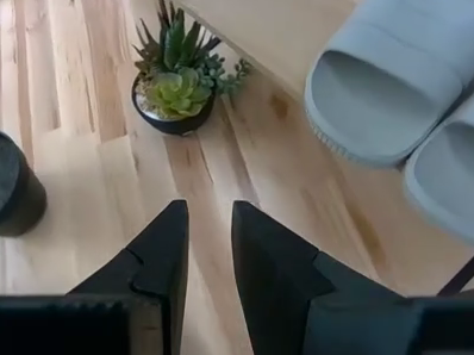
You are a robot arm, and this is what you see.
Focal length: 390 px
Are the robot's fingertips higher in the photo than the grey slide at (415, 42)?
No.

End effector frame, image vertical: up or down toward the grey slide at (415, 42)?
To point right at the grey slide at (415, 42), the image-frame shift for the gripper is up.

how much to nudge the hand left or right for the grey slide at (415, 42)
Centering the tool tip on the grey slide at (415, 42) calls for a sideways translation of 146 mm to the right.

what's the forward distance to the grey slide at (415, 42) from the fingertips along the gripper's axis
The gripper's remaining advance to be level with the grey slide at (415, 42) is 171 mm.

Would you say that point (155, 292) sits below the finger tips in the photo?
Yes.

